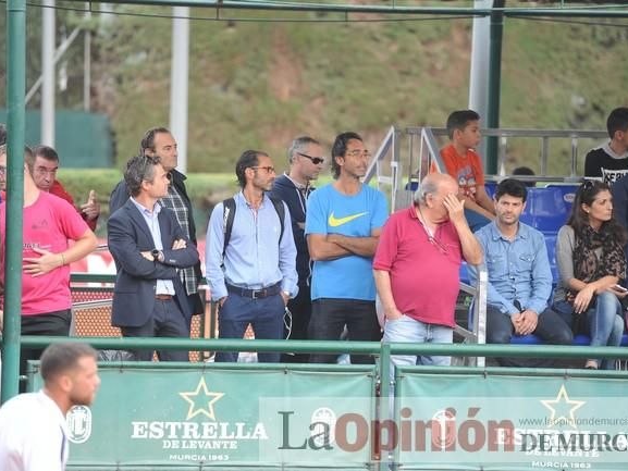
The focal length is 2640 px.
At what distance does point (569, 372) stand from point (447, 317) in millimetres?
2188

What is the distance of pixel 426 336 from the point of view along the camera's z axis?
58.7 feet

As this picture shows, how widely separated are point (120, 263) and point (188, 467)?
223 centimetres

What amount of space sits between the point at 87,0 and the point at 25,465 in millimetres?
14827

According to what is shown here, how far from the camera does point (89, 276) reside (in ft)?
79.1

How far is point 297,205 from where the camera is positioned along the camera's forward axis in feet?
69.4

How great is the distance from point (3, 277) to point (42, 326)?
59 cm

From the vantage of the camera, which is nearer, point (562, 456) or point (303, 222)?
point (562, 456)

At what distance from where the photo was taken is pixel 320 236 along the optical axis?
19.3m

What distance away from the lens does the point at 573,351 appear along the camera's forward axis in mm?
15819

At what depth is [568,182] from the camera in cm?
2540

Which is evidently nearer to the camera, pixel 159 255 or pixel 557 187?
pixel 159 255

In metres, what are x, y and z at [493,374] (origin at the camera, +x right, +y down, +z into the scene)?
(1.08, 0.84, 15.87)

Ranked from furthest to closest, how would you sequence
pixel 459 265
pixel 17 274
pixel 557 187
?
1. pixel 557 187
2. pixel 459 265
3. pixel 17 274

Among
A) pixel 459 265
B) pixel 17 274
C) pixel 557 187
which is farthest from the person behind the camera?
pixel 557 187

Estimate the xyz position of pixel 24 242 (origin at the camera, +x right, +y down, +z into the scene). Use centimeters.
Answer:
(-180, 4, 1642)

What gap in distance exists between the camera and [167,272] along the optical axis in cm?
1759

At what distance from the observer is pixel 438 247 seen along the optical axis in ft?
59.3

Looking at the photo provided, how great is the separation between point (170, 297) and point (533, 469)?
3139mm

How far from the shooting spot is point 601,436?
15983mm

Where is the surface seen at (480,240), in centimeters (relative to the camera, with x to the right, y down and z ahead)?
(126, 4, 1992)

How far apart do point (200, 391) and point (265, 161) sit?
3.70 metres
